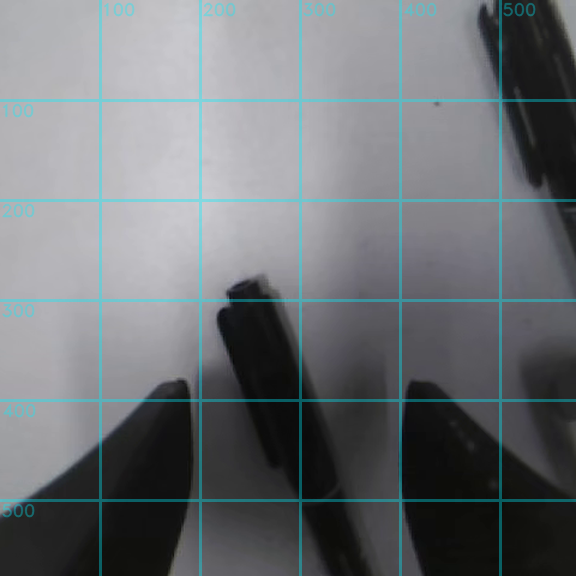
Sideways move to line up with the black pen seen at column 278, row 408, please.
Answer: My estimate is 3 millimetres left.
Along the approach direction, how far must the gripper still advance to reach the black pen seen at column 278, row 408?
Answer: Around 7 millimetres forward.
